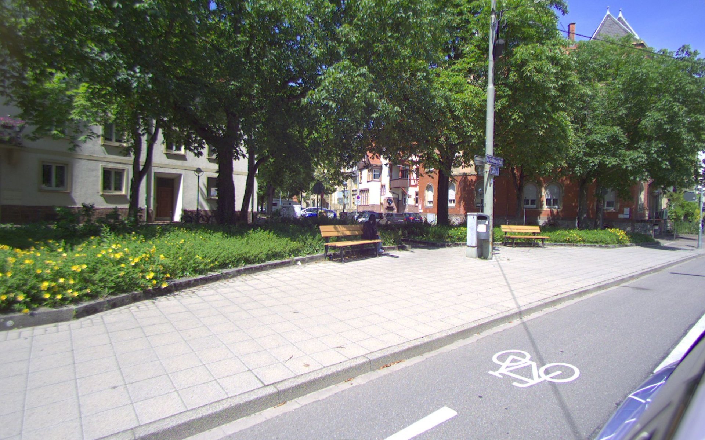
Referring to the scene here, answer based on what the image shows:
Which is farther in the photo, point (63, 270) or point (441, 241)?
point (441, 241)

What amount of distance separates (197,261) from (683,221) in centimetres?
4157

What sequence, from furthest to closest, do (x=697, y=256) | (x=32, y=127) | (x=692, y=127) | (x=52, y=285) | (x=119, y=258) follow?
(x=32, y=127), (x=692, y=127), (x=697, y=256), (x=119, y=258), (x=52, y=285)

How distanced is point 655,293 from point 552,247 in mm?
7957

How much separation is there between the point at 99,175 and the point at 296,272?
21294 millimetres

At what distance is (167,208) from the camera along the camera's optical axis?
2635 centimetres

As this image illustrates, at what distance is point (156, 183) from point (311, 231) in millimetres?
19834

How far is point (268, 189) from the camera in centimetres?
5251

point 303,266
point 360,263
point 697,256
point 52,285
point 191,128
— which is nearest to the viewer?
point 52,285

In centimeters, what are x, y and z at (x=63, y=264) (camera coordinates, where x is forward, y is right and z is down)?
(439, -343, 56)

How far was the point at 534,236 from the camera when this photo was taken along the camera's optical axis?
15548 mm

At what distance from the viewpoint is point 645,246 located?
57.1 feet

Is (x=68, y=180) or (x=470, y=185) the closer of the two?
(x=68, y=180)

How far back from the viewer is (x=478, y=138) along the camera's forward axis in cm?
1725

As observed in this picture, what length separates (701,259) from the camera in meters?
14.3

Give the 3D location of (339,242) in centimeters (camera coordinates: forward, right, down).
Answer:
(863, -20, 60)

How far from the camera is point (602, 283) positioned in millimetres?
7844

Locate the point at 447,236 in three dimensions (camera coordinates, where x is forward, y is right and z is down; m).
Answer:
(14.33, 3.90, 0.78)

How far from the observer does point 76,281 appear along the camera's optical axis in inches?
172

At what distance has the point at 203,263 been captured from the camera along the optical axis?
604cm

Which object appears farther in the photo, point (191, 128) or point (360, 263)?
point (191, 128)

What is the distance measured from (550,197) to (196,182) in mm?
36332

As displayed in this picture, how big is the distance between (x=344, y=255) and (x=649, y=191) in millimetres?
38852
